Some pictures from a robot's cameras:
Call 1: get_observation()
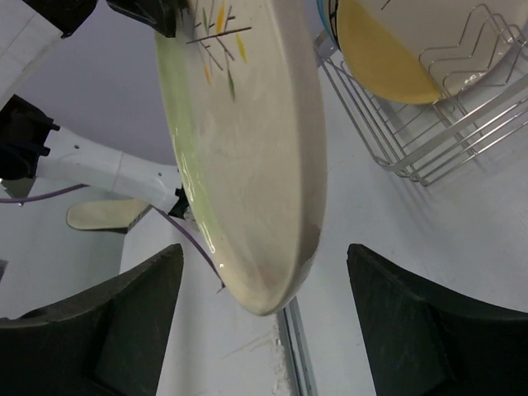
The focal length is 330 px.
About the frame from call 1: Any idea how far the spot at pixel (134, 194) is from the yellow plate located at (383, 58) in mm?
The vector from the spot at pixel (134, 194) to the yellow plate located at (383, 58) has a length of 395 millimeters.
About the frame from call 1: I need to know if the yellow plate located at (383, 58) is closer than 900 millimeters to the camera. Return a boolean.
True
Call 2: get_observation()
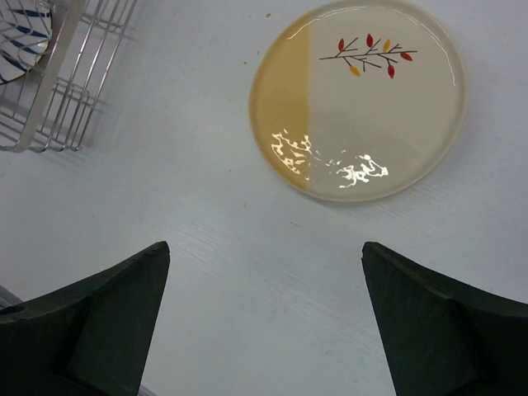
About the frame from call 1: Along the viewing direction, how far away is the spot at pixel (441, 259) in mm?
From the lens, the spot at pixel (441, 259) is about 360 millimeters away.
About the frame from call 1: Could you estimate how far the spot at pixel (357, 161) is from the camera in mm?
The estimated depth of the spot at pixel (357, 161) from the camera is 504 millimeters.
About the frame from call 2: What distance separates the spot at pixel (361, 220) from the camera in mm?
The depth of the spot at pixel (361, 220) is 352 millimeters.
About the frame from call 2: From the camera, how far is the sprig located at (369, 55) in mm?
The depth of the sprig located at (369, 55) is 321 millimeters.
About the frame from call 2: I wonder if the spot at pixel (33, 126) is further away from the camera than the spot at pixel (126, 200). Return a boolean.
False
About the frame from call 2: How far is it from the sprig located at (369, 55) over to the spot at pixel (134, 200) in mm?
The estimated distance from the spot at pixel (134, 200) to the sprig located at (369, 55) is 330 millimeters.
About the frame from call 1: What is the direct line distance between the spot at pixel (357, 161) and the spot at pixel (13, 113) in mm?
Going straight from the spot at pixel (357, 161) to the spot at pixel (13, 113) covers 470 millimeters.
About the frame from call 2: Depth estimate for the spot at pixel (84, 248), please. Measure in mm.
In camera coordinates, the spot at pixel (84, 248) has a depth of 443 millimeters.
